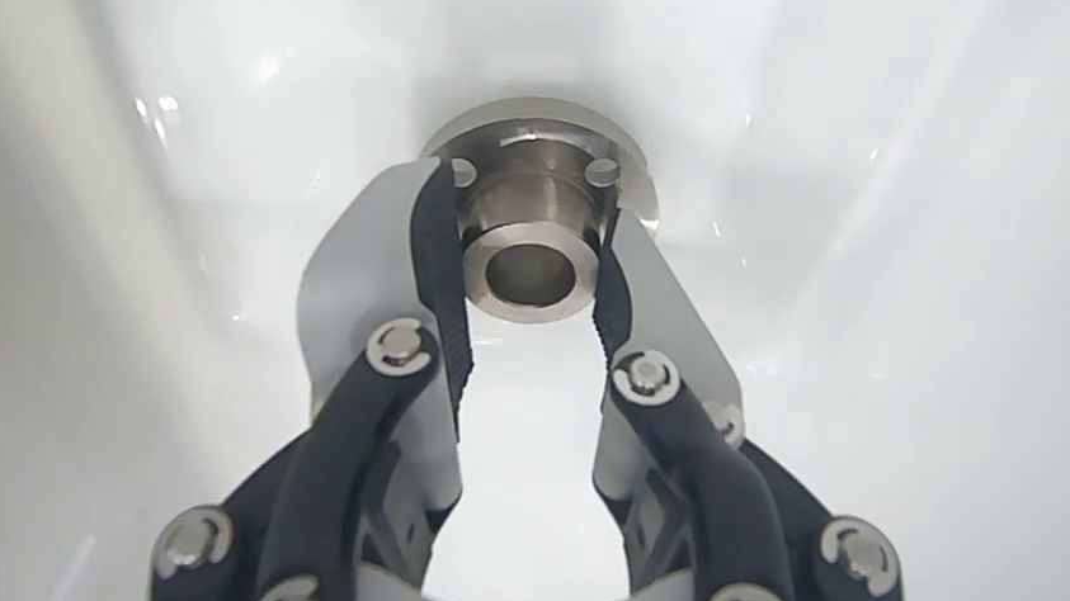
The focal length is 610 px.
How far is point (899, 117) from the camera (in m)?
0.13
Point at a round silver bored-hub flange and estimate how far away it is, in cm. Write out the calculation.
Position in the image: (546, 170)
Endpoints: (517, 99), (581, 309)
Span in the image = √((581 - 517)² + (309 - 99)²) = 220 px
Actual span ≈ 4.8 cm
Distance = focal length × actual span / span in the image = 610 × 4.8 / 220 = 13.3 cm
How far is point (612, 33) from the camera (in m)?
0.12
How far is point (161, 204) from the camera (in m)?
0.15
